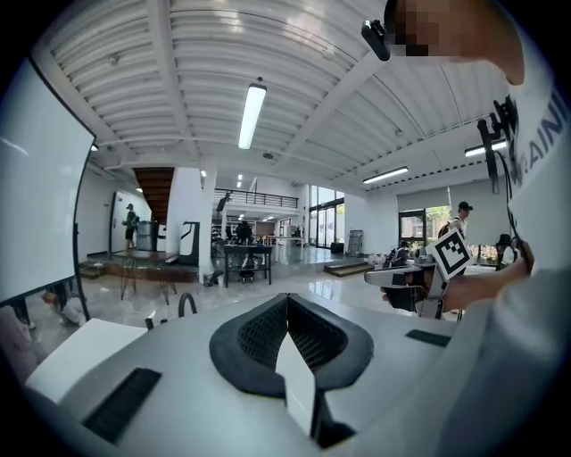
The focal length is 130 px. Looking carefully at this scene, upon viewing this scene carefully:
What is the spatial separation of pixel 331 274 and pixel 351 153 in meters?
3.26

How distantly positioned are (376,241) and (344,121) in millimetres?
4391

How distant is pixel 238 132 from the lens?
2060 mm

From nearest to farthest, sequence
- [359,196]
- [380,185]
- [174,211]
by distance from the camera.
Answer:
[174,211] < [380,185] < [359,196]

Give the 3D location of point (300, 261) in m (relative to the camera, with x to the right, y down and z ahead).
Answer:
(0.413, 1.056, 4.159)

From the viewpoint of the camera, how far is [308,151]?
2675 mm

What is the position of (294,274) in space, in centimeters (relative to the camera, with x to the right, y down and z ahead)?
(21.9, 132.1, 367.0)

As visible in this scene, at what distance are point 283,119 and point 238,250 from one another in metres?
2.51

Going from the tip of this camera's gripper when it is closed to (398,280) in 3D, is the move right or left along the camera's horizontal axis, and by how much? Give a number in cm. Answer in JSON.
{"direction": "right", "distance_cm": 18.0}

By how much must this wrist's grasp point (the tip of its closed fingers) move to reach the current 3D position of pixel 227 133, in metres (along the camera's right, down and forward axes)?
(-1.089, -1.779, 1.948)

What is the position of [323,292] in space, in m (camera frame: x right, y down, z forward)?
(0.748, 1.337, 2.576)

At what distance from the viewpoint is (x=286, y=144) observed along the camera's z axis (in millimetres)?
2443

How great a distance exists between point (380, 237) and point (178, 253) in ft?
21.04

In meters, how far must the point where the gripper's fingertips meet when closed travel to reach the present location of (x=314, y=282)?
3.35

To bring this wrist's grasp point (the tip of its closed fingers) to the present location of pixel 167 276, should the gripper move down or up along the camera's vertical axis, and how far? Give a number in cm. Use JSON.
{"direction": "down", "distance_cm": 101.9}

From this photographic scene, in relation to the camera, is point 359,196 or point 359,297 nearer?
point 359,297

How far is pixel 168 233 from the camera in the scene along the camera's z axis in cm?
246.5

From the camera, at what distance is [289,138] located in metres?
2.27

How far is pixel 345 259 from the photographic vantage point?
471.4cm

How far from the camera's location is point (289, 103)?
1453mm

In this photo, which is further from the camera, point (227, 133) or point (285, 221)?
point (285, 221)

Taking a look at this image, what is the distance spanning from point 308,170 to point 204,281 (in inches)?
148.40

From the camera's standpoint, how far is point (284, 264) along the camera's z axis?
3641mm

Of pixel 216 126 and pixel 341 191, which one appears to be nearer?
pixel 216 126

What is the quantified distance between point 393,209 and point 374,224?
917 mm

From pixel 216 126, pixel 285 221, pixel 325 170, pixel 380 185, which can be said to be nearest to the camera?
pixel 216 126

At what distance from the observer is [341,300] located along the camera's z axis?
2.19 metres
